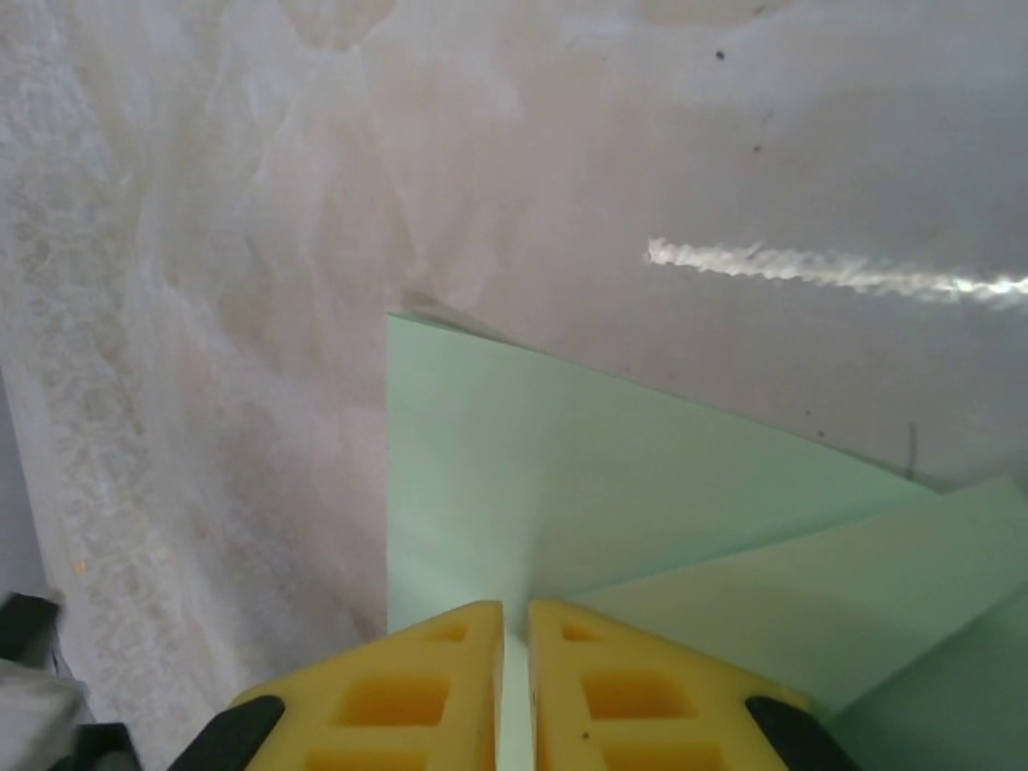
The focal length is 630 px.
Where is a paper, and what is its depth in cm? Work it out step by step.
Position in the image: (826, 611)
Endpoints: (797, 540), (843, 707)
Size in pixels = sqrt((843 - 797)**2 + (707 - 540)**2) = 173 px
Real size ~ 1.8 cm
Distance = focal length * real size / size in pixels = 630 * 1.8 / 173 = 6.6 cm
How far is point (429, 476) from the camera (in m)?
0.11
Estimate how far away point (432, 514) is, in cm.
10.8
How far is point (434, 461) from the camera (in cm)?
10.5
